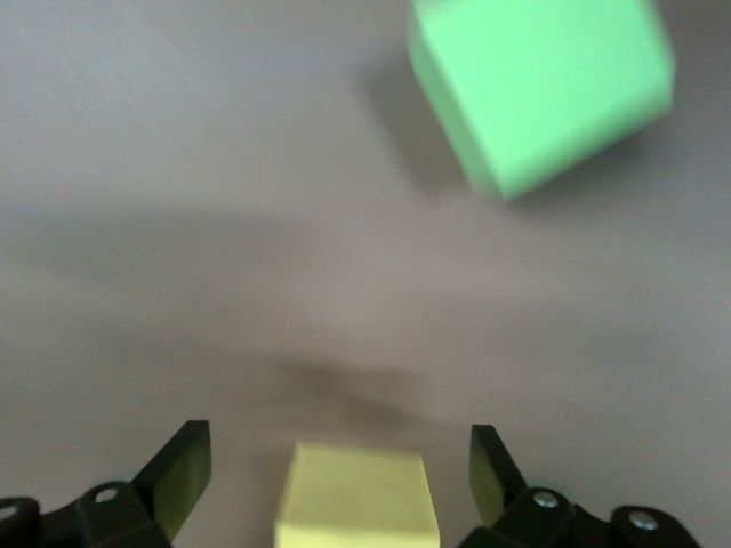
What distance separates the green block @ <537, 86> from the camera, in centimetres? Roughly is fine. 13 centimetres
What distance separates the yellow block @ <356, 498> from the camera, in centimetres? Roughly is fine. 18 centimetres
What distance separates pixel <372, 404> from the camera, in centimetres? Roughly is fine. 22 centimetres
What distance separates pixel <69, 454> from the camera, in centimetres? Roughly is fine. 22 centimetres
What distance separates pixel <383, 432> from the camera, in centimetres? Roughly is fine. 22 centimetres
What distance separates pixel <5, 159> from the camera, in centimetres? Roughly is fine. 19 centimetres
